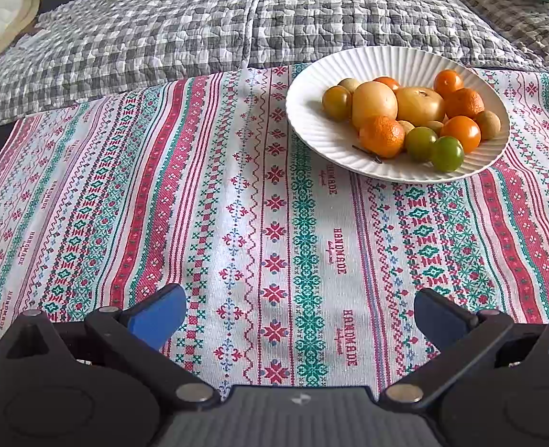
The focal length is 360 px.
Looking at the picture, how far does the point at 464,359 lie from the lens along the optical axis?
0.228 feet

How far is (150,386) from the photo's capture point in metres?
0.067

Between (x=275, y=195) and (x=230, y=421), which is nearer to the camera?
(x=230, y=421)

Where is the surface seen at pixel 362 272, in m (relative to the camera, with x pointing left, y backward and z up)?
(-0.062, -0.249, -0.036)

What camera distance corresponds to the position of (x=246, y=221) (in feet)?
0.943

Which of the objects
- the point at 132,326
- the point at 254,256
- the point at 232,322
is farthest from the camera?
the point at 254,256

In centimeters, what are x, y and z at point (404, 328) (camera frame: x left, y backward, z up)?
(-8.4, -21.7, -7.0)

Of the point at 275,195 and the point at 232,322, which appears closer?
the point at 232,322

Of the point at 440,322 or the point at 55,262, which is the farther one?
the point at 55,262

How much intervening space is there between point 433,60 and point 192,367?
377mm

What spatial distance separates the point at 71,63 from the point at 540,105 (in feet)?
2.147

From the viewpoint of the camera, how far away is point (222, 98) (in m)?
0.388

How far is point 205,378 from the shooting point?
21.2cm

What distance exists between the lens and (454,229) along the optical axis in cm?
25.6

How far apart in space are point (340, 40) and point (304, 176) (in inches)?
8.36

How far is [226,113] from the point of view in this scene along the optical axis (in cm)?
37.0

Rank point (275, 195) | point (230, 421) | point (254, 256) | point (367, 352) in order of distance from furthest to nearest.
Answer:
point (275, 195)
point (254, 256)
point (367, 352)
point (230, 421)

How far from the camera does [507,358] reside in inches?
3.15

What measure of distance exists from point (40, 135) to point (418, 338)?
20.44 inches

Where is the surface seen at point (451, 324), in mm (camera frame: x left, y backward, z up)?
(-58, -104, -34)

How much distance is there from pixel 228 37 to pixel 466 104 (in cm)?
29.5

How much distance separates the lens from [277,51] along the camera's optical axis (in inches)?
16.05

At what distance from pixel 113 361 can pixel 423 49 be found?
441 millimetres
